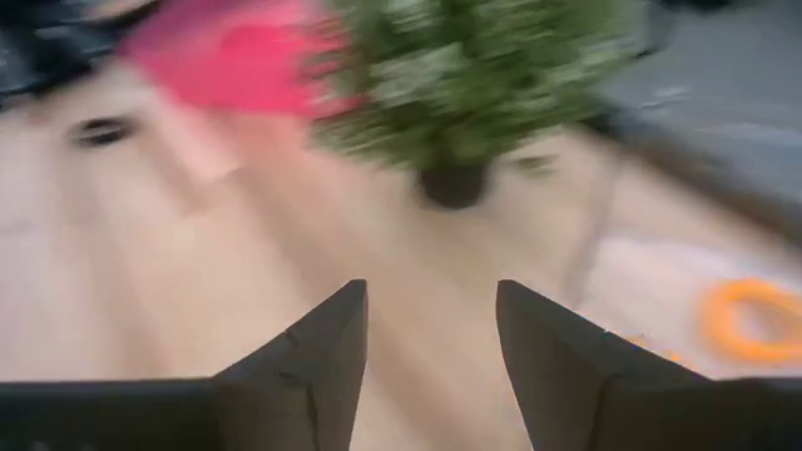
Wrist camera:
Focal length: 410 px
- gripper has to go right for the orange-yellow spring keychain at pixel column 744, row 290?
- Yes.
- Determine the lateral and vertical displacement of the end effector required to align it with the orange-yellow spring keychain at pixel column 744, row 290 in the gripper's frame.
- Right 21.2 cm, down 7.2 cm.
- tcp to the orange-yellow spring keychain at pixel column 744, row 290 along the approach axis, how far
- 13.2 cm.
